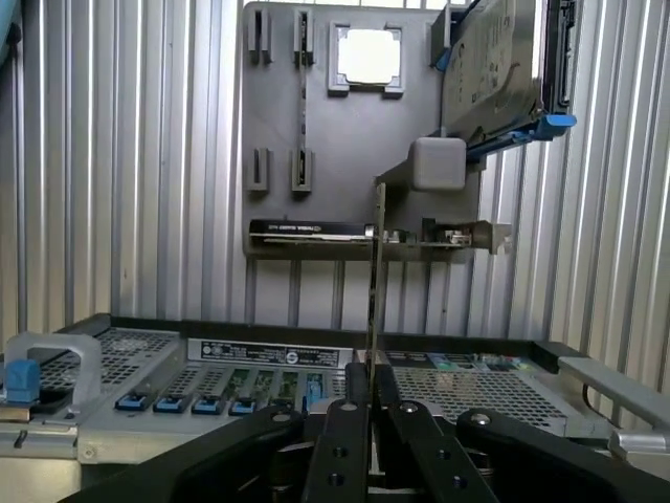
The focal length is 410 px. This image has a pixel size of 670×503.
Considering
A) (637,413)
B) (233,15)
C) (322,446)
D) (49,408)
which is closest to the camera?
(322,446)

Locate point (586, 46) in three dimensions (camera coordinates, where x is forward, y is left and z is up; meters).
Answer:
(0.370, -0.230, 0.190)

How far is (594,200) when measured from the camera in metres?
0.381

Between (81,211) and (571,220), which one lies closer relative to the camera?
(81,211)

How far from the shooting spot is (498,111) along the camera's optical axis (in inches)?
9.98

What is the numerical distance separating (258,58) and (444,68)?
15.9cm

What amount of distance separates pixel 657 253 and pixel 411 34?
12.07 inches

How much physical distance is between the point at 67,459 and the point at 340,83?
1.027ft

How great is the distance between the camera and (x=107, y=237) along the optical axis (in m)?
0.358

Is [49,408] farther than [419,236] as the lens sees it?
No

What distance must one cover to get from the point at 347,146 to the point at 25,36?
283 mm

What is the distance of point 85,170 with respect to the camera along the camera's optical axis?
1.154 feet

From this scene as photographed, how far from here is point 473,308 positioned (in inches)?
15.05

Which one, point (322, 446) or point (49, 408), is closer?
point (322, 446)

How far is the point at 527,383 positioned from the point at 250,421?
270 millimetres

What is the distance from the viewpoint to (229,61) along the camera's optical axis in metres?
0.352

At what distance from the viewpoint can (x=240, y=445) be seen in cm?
8.9

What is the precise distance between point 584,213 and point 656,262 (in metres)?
0.086

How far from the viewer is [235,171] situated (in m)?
0.361

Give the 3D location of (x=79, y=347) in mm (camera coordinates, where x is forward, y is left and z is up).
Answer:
(231, 144, -52)

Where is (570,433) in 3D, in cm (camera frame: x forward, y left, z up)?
(23.0, -13.3, -10.0)

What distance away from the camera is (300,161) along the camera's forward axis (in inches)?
13.24

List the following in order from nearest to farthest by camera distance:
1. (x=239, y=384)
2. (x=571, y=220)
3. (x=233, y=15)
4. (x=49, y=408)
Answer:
(x=49, y=408) < (x=239, y=384) < (x=233, y=15) < (x=571, y=220)
